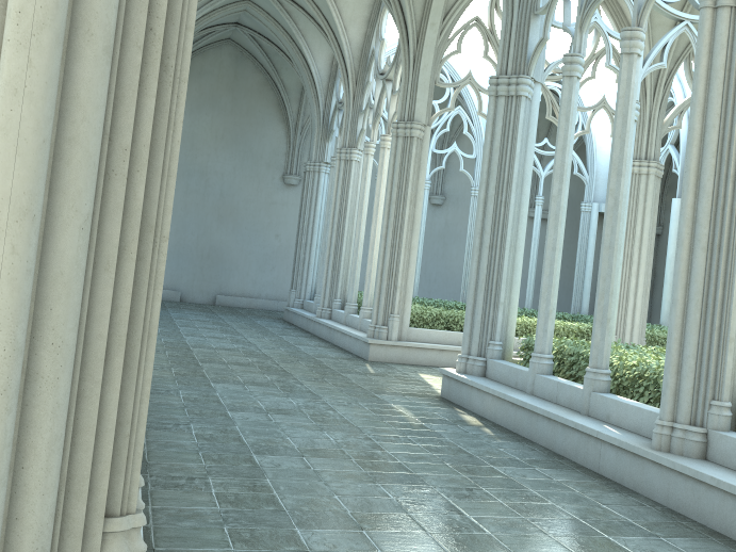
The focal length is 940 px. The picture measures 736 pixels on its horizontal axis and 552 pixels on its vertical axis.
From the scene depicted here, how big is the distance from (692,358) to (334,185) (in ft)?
46.3

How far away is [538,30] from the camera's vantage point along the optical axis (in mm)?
11444

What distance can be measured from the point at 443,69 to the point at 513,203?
14.4 metres

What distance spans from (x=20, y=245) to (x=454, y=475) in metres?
5.55

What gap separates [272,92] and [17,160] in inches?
1052

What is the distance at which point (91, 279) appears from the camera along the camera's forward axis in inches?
91.7

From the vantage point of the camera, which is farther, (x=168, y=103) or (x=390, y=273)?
(x=390, y=273)

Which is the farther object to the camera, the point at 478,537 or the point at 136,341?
the point at 478,537

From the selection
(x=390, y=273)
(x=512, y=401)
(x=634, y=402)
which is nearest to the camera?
(x=634, y=402)

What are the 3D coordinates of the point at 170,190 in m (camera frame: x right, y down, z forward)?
(-0.51, -0.22, 2.48)

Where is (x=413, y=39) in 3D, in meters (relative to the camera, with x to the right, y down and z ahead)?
(0.78, -4.02, 15.94)

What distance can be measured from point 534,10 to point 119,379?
395 inches

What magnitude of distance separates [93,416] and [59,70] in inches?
32.4

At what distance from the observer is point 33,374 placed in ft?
7.28

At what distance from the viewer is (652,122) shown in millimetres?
17122

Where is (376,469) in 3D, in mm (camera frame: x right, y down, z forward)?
(69, 1457, 7206)

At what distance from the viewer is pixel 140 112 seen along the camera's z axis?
7.81ft

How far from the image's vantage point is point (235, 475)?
21.5ft

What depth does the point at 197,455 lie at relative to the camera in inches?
279

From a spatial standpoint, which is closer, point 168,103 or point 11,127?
point 11,127

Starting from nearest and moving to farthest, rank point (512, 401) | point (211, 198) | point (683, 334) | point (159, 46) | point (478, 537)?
1. point (159, 46)
2. point (478, 537)
3. point (683, 334)
4. point (512, 401)
5. point (211, 198)

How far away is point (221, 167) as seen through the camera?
27.9 metres

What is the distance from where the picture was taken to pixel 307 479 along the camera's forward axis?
666 cm
